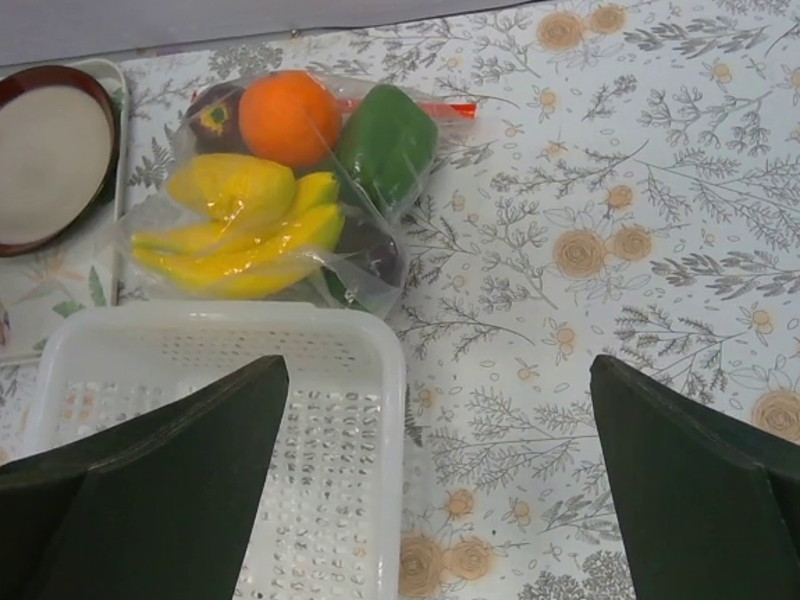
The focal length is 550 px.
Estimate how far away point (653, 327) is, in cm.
40.4
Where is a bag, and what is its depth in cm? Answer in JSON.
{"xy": [288, 194], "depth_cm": 37.0}
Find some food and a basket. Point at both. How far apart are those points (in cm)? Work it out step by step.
Food: pixel (291, 117), depth ≈ 38.6 cm
Basket: pixel (322, 556), depth ≈ 41.4 cm
Gap in the image plane ≈ 32.4 cm
Depth gap = 41.4 - 38.6 = 2.8 cm
Distance = √(gap in the image plane² + depth gap²) = √(32.4² + 2.8²) = 32.5 cm
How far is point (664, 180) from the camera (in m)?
0.426
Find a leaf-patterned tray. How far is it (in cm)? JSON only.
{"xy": [43, 286], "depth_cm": 51.7}
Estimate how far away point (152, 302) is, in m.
0.375
